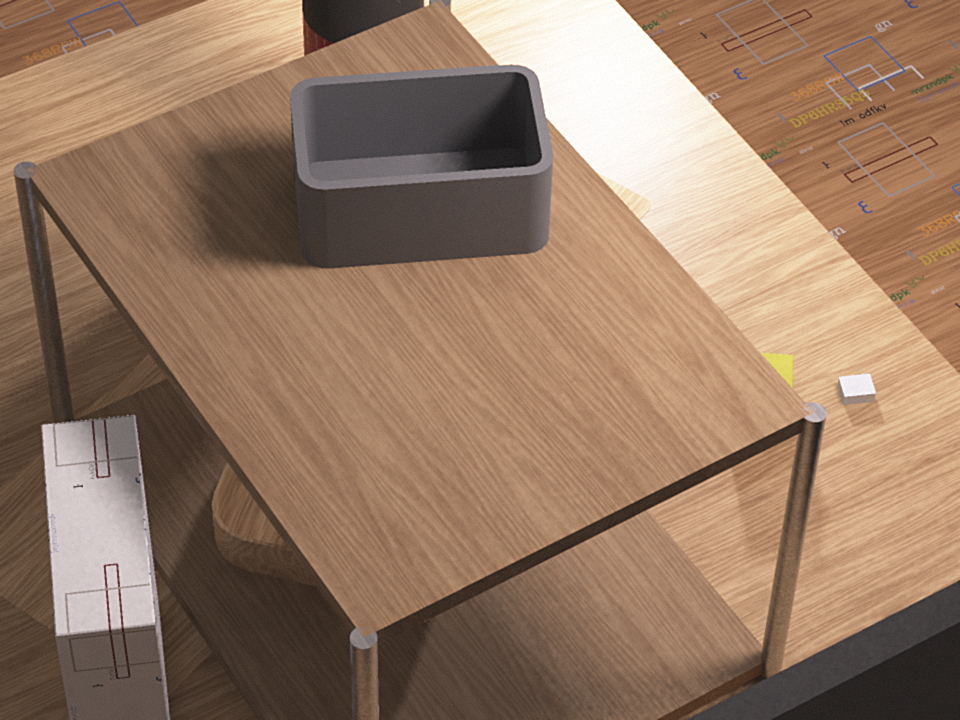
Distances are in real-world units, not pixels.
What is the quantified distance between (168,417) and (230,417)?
1.085 ft

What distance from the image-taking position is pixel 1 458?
74.74 inches

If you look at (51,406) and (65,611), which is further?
(51,406)

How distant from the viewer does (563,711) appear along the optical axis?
69.07 inches

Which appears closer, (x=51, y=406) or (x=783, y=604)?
(x=783, y=604)

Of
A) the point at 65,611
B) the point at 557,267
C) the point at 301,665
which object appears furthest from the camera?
the point at 301,665

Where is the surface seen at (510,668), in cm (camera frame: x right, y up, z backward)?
(2.0, -19.9, -177.5)

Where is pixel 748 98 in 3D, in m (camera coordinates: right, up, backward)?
(0.303, 0.295, -3.102)

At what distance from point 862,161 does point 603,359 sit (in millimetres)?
1482

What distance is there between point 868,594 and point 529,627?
0.759ft

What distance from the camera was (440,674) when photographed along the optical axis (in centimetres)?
177.1

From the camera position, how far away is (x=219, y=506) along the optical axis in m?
1.83

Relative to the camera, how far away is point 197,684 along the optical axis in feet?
5.84

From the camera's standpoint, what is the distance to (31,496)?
1.88 m

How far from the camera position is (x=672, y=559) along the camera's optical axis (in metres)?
1.83

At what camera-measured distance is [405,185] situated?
1613mm

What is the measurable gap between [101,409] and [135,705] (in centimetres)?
34.5
